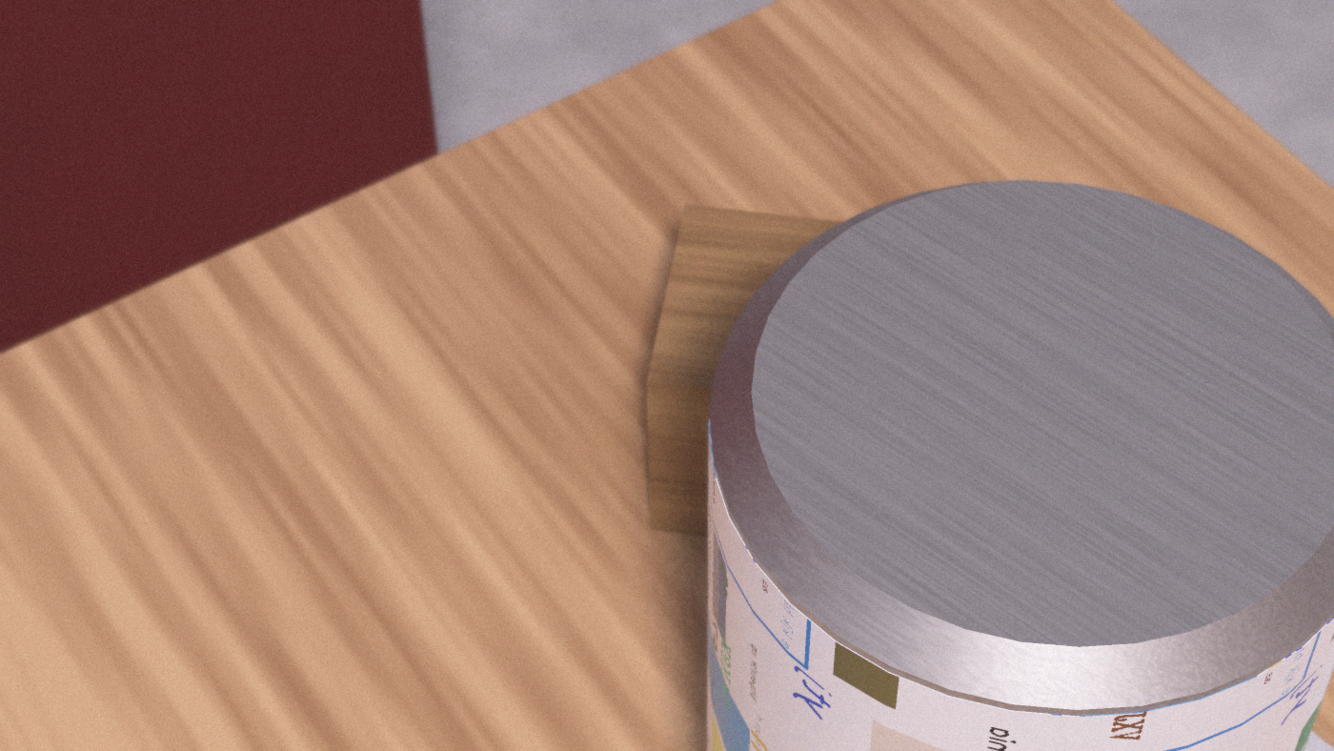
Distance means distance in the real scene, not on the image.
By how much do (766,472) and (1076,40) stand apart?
0.782 feet

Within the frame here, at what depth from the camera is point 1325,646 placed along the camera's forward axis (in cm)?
22.7

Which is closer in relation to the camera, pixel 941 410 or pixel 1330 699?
pixel 941 410

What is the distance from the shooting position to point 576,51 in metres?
1.43

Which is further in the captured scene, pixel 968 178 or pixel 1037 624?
pixel 968 178

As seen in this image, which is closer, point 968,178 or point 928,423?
point 928,423

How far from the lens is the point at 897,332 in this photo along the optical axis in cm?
23.9

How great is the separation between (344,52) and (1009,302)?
597 millimetres

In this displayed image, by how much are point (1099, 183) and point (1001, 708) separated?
0.721ft

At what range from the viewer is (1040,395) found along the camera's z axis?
234 millimetres

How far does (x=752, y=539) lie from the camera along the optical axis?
22.7cm

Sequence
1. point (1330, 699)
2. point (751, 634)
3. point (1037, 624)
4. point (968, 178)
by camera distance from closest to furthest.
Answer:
point (1037, 624) → point (751, 634) → point (1330, 699) → point (968, 178)

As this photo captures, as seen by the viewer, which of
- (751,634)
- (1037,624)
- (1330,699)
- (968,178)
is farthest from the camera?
(968,178)

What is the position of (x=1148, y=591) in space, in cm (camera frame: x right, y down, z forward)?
(4.3, 1.9, 21.9)

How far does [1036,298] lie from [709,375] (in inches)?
4.39

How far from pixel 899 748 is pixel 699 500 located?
0.14 metres

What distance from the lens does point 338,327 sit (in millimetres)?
403

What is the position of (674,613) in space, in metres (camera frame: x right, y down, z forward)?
(0.001, 0.036, 0.365)

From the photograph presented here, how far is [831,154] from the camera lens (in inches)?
16.84

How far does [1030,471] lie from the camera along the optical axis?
8.97 inches

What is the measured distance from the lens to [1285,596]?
21.9 cm

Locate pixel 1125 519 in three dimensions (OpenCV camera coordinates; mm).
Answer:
(42, 13, 224)

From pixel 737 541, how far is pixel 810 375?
0.059ft
